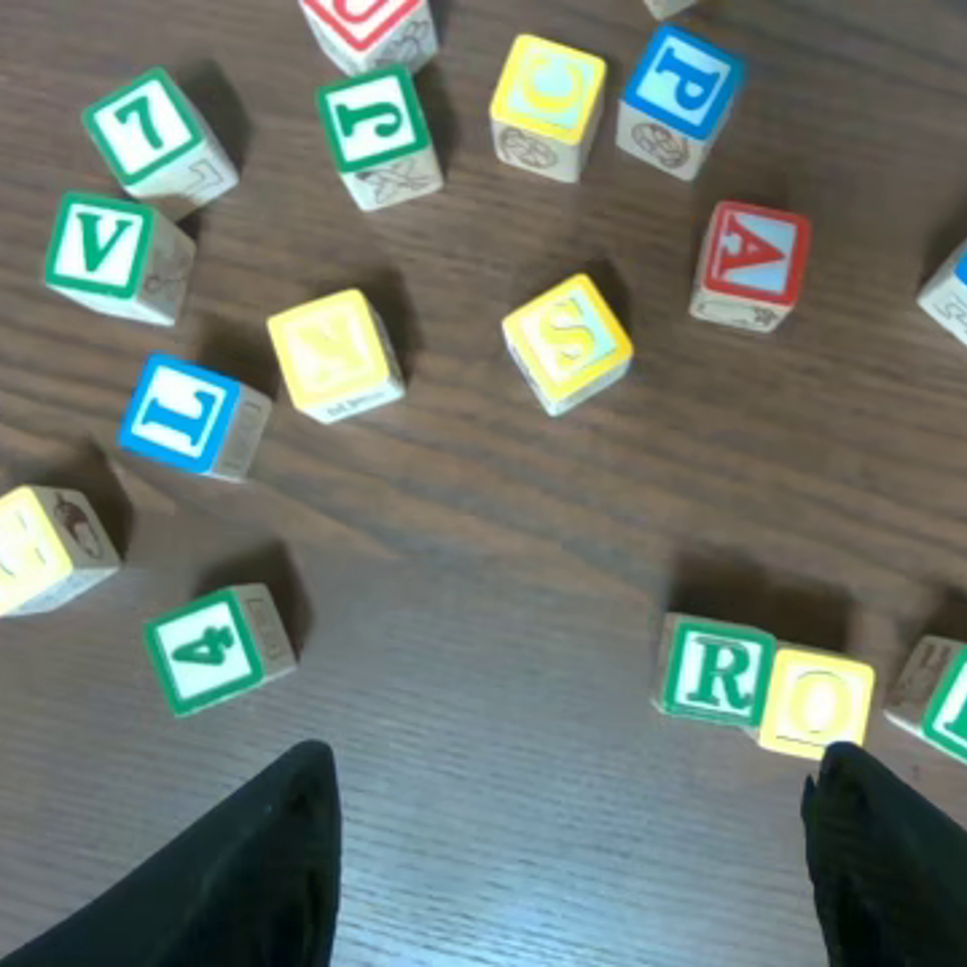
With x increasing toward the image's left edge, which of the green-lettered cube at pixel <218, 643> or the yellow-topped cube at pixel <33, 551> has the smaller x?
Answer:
the green-lettered cube
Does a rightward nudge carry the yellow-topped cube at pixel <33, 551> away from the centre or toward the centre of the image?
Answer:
toward the centre
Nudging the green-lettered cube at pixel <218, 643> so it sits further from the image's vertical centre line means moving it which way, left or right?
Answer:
left
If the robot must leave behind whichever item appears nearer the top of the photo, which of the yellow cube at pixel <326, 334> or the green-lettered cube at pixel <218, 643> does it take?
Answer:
the green-lettered cube
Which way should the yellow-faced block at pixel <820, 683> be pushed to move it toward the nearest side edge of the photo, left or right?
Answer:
right
